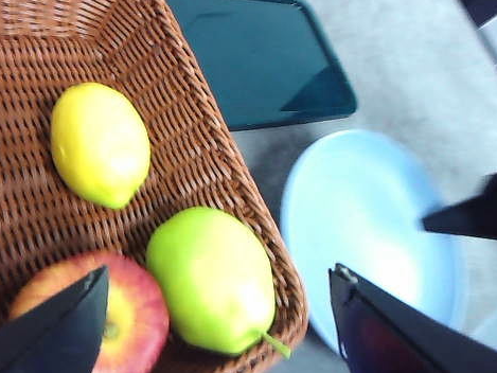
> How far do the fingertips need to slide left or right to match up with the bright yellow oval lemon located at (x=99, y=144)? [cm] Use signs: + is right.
-6.9
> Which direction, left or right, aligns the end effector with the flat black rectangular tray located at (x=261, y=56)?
right
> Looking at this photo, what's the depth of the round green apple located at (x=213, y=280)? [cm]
25.5
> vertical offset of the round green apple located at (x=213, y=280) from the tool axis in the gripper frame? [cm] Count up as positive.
-6.5
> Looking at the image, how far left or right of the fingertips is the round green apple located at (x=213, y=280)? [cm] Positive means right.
-0.4
